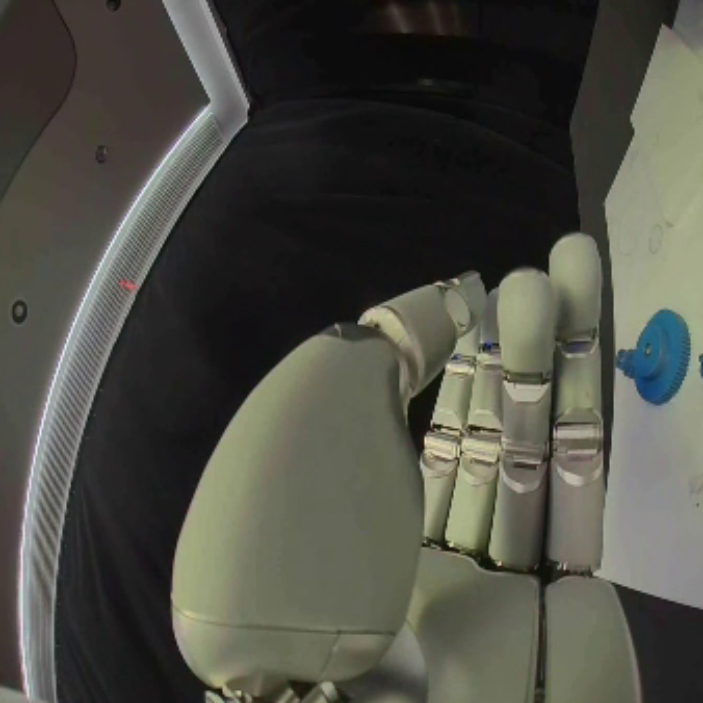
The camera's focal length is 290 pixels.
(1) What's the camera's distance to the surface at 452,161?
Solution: Its depth is about 31.6 inches.
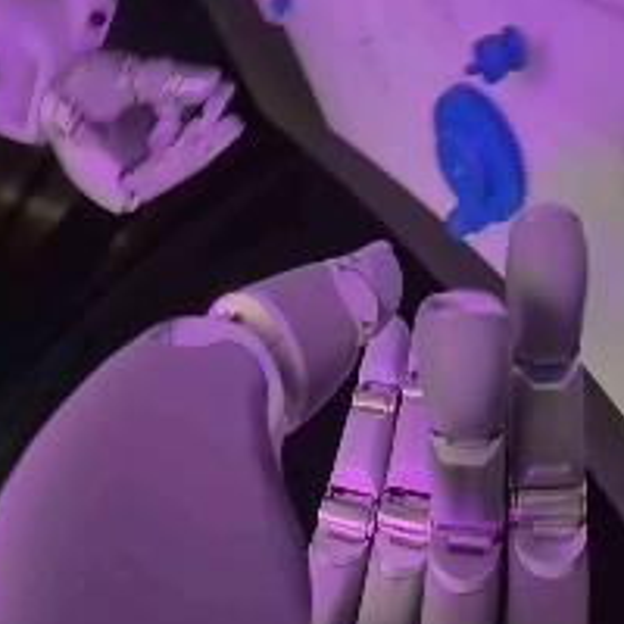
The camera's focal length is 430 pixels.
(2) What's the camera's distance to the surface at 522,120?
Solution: Its depth is about 6.9 inches.
